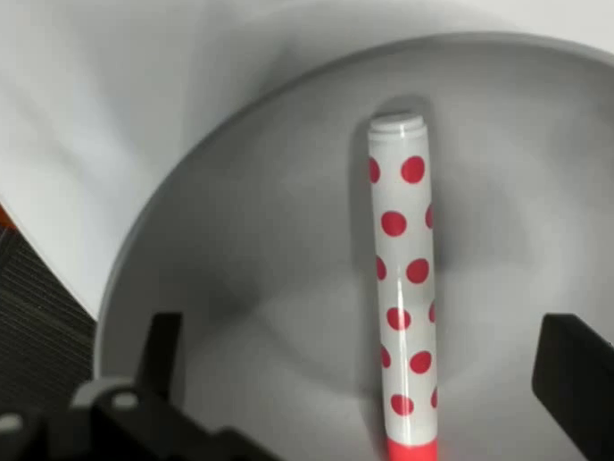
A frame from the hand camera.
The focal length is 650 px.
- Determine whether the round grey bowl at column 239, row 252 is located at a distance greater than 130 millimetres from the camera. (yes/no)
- yes
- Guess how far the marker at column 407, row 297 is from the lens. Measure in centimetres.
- 21.4 centimetres
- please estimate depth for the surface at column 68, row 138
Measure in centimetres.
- 20.4 centimetres
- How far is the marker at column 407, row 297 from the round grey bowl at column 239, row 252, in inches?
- 2.2 inches
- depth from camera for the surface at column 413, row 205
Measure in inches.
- 8.0 inches
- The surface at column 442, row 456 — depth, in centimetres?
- 23.7 centimetres
